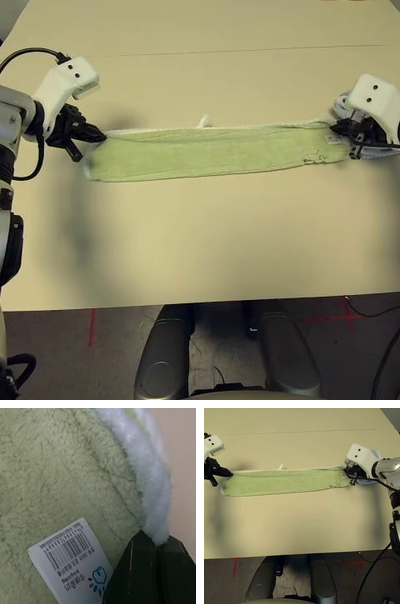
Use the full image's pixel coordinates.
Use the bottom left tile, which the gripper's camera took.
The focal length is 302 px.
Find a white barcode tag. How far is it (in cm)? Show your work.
Position in the image: (70, 563)
Edge pixels: (54, 533), (97, 603)
Span in pixels = √((97 − 54)² + (603 − 533)²) = 82 px
True span ≈ 3.4 cm
Distance from the camera = focal length × true span ÷ span in pixels = 302 × 3.4 ÷ 82 = 12.5 cm
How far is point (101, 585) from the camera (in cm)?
12.4
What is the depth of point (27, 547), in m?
0.120
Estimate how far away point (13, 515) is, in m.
0.121
